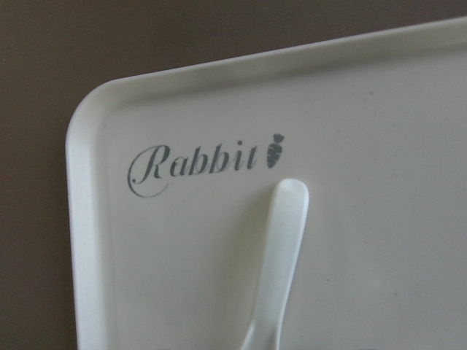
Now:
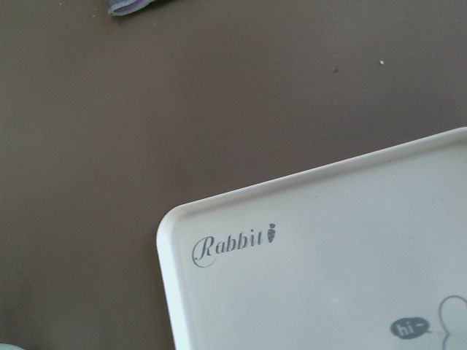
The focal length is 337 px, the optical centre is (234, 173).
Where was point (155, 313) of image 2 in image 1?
[53, 265]
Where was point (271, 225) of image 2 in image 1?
[277, 137]
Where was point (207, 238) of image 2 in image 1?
[158, 148]
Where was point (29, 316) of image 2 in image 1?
out of view
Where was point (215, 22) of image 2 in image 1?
out of view
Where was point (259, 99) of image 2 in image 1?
out of view
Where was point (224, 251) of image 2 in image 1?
[185, 173]
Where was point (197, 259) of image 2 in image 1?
[135, 183]
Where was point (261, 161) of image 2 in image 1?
[277, 19]
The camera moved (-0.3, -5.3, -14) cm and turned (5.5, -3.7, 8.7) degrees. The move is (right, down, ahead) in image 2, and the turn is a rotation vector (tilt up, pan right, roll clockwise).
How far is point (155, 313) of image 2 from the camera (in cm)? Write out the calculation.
Match in image 1: (53, 265)
Lens distortion: small
Without the rotation = (53, 265) rotated by (-5.5, 3.7, -8.7) degrees = (93, 322)
Parallax in x = 93 - 155 = -62 px
Pixels from centre = 93 - 234 = -141 px
Depth = (focal length · move right - pixels from centre · move ahead) / parallax = (337 · (-0.3) - (-141) · (-14)) / (-62) = (-101.1 - 1974) / (-62) = -2075.1 / (-62) = 33.5 cm
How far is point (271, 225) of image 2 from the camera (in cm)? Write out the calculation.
Match in image 1: (277, 137)
Lens distortion: small
Without the rotation = (277, 137) rotated by (-5.5, 3.7, -8.7) degrees = (295, 161)
Parallax in y = 161 - 225 = -64 px
Pixels from centre = 161 - 173 = -12 px
Depth = (focal length · move down - pixels from centre · move ahead) / parallax = (337 · (-5.3) - (-12) · (-14)) / (-64) = (-1786.1 - 168) / (-64) = -1954.1 / (-64) = 30.5 cm
